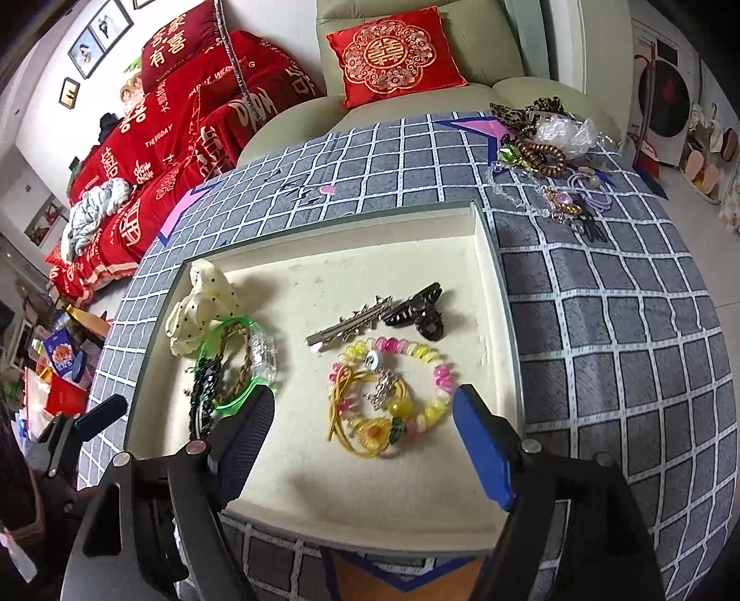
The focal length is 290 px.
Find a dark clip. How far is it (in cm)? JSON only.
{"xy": [420, 309], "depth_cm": 16.8}
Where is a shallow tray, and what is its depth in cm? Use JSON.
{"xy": [422, 499], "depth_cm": 12.9}
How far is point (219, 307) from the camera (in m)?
0.202
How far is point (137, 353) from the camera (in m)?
0.272
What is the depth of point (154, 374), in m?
0.214
